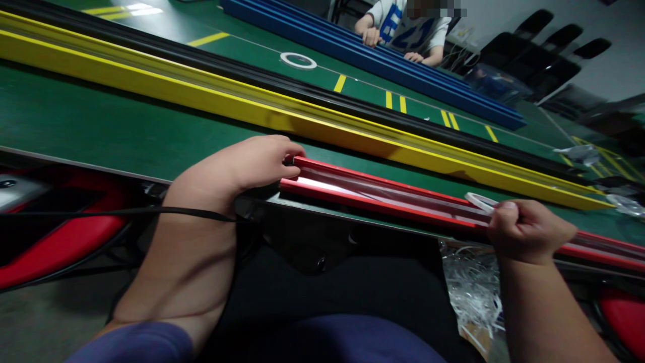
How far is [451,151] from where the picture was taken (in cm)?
34.2

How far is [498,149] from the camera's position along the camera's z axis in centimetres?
45.4

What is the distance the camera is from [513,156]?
1.452 ft

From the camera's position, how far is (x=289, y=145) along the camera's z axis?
213 mm

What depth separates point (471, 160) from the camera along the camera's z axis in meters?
0.348

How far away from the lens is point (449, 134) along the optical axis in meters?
0.410

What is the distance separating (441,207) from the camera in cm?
31.2

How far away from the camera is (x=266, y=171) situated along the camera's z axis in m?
0.188

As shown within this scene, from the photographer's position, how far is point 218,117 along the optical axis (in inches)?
11.29
